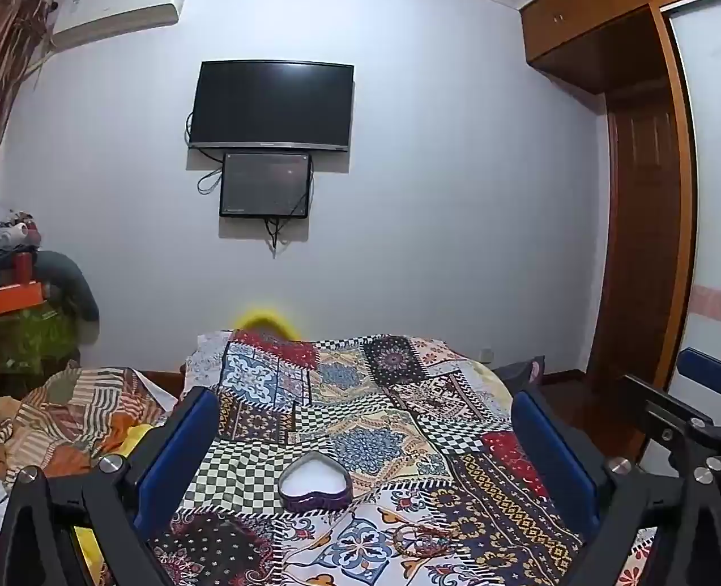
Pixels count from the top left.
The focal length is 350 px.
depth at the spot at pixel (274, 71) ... 1.32m
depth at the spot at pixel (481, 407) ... 0.75m
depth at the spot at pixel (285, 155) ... 1.42m
